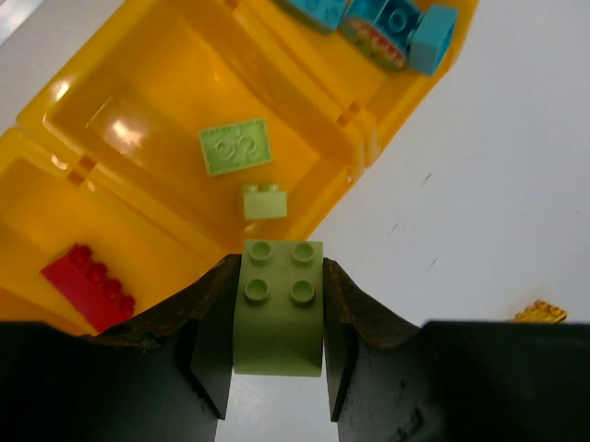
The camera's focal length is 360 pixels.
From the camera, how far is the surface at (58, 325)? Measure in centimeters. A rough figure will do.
The surface at (58, 325) sits about 26 centimeters away.
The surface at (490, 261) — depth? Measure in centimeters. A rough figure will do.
Approximately 39 centimeters.
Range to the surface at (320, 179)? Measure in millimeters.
Its depth is about 273 millimeters.
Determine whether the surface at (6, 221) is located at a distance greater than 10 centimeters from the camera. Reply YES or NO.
YES
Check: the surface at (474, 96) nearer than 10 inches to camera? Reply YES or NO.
NO
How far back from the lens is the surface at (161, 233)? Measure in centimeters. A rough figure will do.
Estimated at 20 centimeters.
